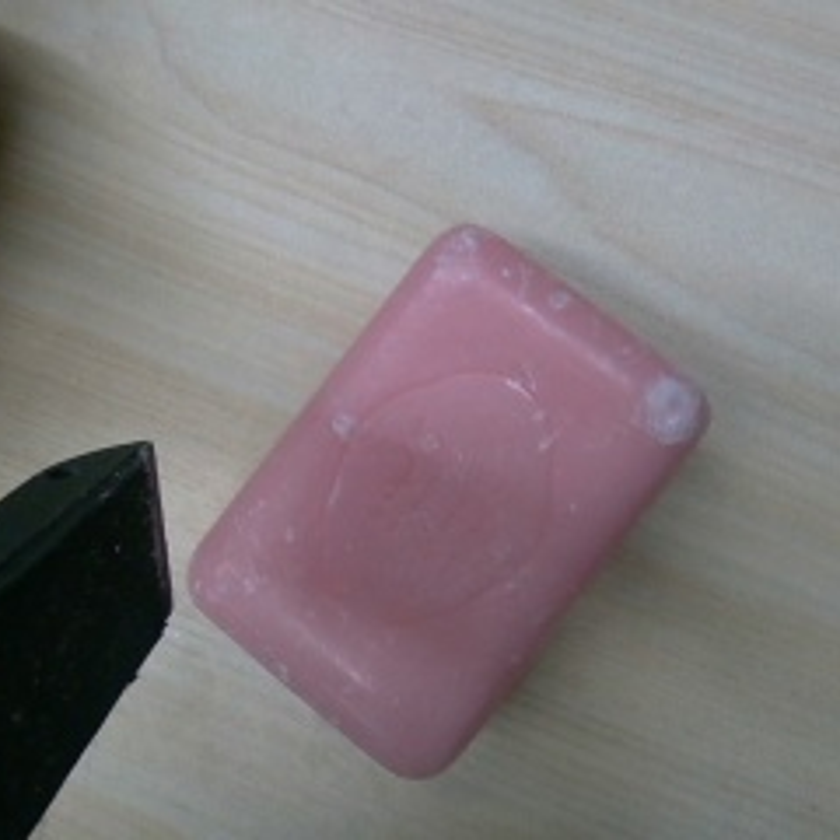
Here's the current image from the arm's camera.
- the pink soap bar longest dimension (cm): 7
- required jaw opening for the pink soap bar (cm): 5
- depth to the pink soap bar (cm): 11
